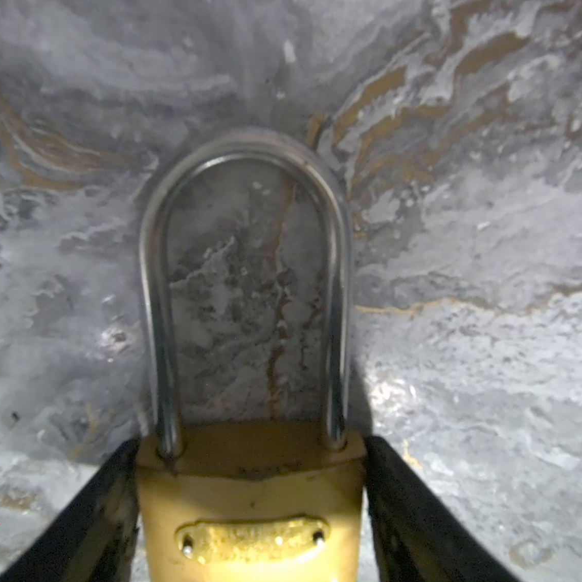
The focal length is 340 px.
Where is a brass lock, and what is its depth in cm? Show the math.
Pixel: (248, 491)
Endpoints: (151, 358), (348, 358)
Apparent size = 348 - 151 = 197 px
Real size: about 4.9 cm
Depth = focal length * real size / apparent size = 340 * 4.9 / 197 = 8.5 cm
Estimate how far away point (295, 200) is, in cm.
7.8
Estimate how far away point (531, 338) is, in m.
0.090
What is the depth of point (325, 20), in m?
0.068
